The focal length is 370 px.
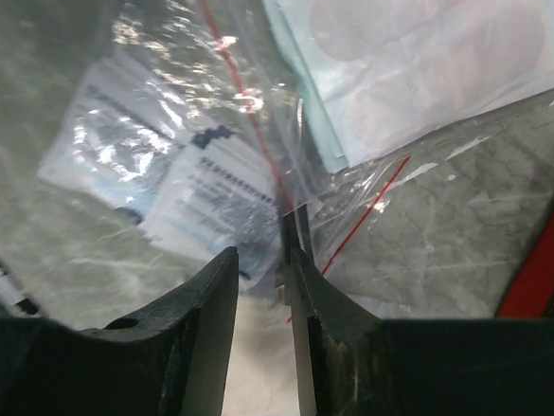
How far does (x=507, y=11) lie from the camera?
0.127m

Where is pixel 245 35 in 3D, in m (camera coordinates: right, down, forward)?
(-0.011, -0.063, 0.135)

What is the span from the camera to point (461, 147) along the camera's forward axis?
144 millimetres

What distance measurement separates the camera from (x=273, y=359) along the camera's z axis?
0.176 metres

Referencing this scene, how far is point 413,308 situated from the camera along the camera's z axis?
16.7 centimetres

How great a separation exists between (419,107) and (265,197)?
0.067 metres

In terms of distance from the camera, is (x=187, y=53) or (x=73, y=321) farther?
(x=73, y=321)

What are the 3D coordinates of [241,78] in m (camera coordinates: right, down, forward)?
(-0.013, -0.049, 0.140)

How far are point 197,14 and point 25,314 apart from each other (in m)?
0.160

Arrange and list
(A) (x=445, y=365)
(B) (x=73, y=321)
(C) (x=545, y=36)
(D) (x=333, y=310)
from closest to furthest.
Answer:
(A) (x=445, y=365) → (D) (x=333, y=310) → (C) (x=545, y=36) → (B) (x=73, y=321)

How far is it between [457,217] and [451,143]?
0.031 meters

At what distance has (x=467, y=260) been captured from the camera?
15.9 cm

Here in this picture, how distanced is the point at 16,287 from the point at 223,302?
0.409ft

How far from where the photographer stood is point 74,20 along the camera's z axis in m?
0.137

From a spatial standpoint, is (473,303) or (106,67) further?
(473,303)

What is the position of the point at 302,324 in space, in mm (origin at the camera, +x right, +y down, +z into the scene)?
(6, 26, 82)

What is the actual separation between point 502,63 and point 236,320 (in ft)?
0.491

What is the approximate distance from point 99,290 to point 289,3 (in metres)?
0.147

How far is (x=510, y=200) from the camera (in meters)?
0.150

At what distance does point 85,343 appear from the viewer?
1.58 inches

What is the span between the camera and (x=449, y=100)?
139 mm

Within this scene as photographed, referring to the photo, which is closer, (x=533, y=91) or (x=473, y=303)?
(x=533, y=91)

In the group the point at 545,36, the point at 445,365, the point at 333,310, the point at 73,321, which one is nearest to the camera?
the point at 445,365
